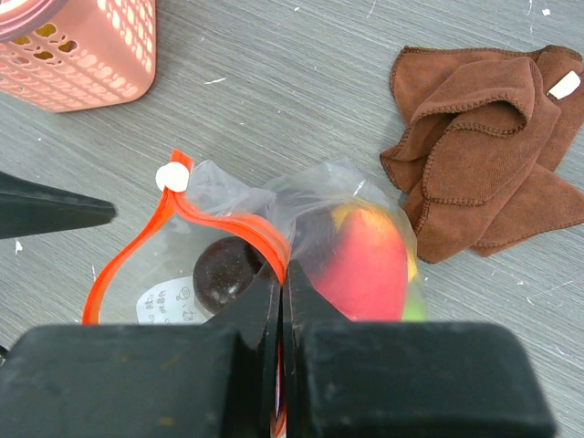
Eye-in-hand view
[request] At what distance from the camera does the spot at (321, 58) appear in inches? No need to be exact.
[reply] Close to 15 inches.
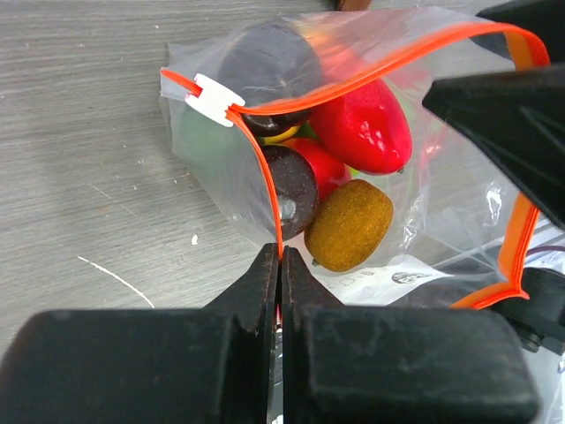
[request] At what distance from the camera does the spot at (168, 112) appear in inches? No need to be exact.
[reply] Close to 12 inches.
